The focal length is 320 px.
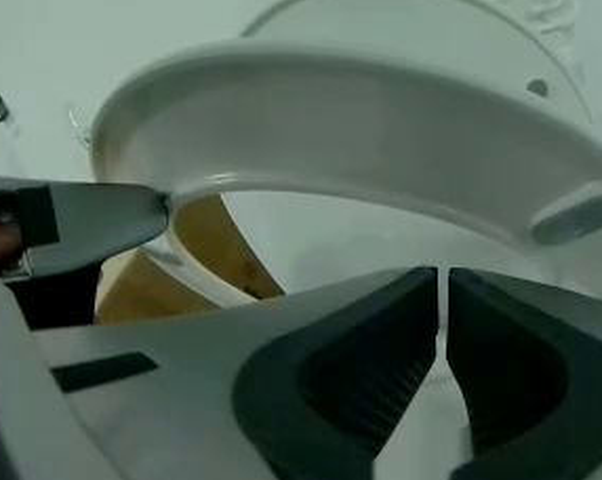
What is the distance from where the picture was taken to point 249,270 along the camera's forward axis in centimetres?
63.2

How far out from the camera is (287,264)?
0.392 metres

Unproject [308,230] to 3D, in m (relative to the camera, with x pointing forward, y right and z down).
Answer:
(0.333, 0.007, -0.009)

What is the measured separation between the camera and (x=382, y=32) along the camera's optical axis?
166 millimetres

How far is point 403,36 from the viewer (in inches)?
6.36

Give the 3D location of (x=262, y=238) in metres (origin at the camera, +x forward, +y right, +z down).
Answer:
(0.376, -0.042, -0.001)

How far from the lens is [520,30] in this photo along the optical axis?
0.123 metres

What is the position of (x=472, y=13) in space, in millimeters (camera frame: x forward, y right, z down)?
(131, 90, -126)

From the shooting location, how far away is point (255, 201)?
33.8 cm

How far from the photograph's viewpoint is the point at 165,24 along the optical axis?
560mm

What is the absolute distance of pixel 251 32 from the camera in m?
0.212

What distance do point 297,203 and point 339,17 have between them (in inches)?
6.89

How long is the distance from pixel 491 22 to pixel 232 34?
1.687ft

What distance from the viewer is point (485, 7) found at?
12.5 cm

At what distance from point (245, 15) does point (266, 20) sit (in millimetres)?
363
